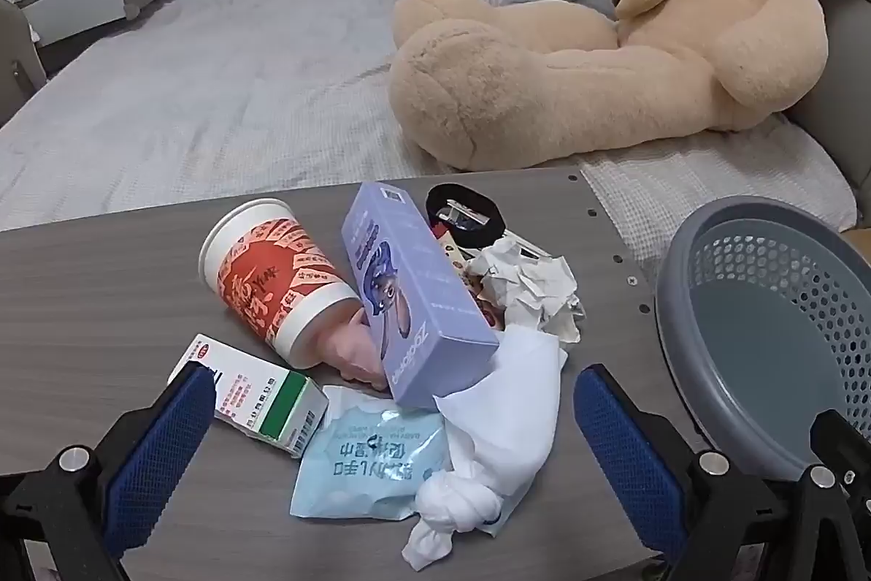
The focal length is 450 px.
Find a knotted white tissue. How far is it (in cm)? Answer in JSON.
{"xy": [502, 422], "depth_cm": 17.1}
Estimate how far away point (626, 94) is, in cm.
51.0
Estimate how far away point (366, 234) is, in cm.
26.5
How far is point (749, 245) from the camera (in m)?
0.318
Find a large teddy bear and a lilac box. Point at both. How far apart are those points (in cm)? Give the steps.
Large teddy bear: pixel (514, 86), depth ≈ 42.8 cm
Lilac box: pixel (437, 343), depth ≈ 17.3 cm
Offset in the image plane ≈ 22.4 cm
Depth offset = 42.8 - 17.3 = 25.5 cm
Straight-line distance = √(offset in the image plane² + depth offset²) = √(22.4² + 25.5²) = 33.9 cm
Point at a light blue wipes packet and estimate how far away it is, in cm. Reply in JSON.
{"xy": [372, 452], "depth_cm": 18.9}
